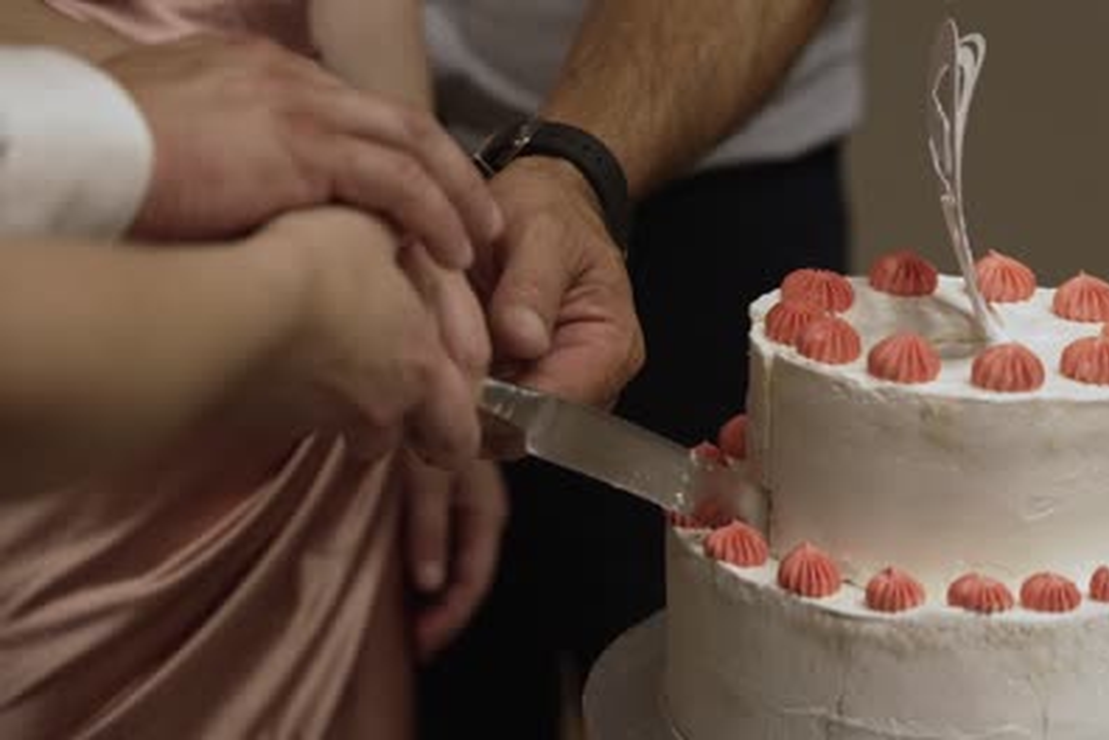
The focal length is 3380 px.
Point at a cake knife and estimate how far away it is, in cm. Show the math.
Position in the image: (611, 449)
Edge pixels: (480, 402), (763, 508)
Apparent size = √((763 - 480)² + (508 - 402)²) = 302 px
Physical size ≈ 11.5 cm
Depth = focal length × physical size / apparent size = 3380 × 11.5 / 302 = 128.7 cm
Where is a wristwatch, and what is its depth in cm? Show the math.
Position in the image: (569, 152)
Edge pixels: (499, 130), (631, 203)
Apparent size = √((631 - 499)² + (203 - 130)²) = 151 px
Physical size ≈ 6.6 cm
Depth = focal length × physical size / apparent size = 3380 × 6.6 / 151 = 147.7 cm
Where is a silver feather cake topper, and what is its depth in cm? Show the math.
Position in the image: (950, 149)
Edge pixels: (947, 21), (987, 340)
Apparent size = √((987 - 947)² + (340 - 21)²) = 321 px
Physical size ≈ 12.3 cm
Depth = focal length × physical size / apparent size = 3380 × 12.3 / 321 = 129.5 cm
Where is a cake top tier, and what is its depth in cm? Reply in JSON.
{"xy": [947, 337], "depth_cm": 131.0}
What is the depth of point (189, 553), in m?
1.306
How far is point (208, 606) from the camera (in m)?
1.320
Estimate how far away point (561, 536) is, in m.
1.744
